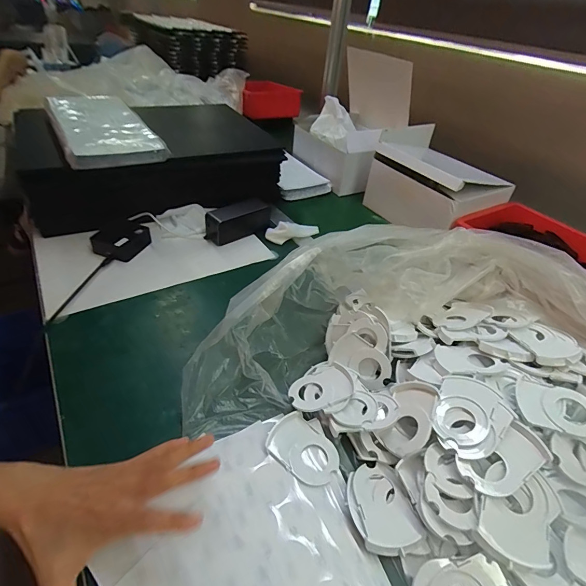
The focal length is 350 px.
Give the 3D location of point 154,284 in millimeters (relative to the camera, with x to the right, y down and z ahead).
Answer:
(-227, -13, 579)

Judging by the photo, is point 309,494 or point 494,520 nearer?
point 494,520

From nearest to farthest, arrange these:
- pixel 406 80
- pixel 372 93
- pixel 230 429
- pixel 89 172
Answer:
pixel 230 429, pixel 89 172, pixel 406 80, pixel 372 93

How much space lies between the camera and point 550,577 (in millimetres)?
291

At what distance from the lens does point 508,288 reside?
0.496 metres

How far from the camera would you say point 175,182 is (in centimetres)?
68.9

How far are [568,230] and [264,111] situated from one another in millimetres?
991

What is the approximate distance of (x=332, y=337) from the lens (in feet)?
1.603

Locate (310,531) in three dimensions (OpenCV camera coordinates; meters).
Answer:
(0.016, 0.223, 0.334)

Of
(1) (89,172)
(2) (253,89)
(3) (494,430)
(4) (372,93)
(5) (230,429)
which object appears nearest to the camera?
(3) (494,430)

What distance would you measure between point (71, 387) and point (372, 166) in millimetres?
735

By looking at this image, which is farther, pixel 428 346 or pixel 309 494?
pixel 428 346

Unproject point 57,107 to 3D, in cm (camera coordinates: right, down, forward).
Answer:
(-48.1, -37.8, 71.2)

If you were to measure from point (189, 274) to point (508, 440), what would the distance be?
500 millimetres

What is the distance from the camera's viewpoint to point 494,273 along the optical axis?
495mm

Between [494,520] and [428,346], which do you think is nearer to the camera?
[494,520]

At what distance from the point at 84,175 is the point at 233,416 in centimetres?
47.5

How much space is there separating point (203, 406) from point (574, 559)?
14.46 inches

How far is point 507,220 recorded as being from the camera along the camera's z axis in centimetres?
73.5

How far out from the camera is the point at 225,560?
307 mm

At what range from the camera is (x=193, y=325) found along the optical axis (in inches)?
20.77

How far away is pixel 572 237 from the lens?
0.688m

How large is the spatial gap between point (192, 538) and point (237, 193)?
65.1 centimetres
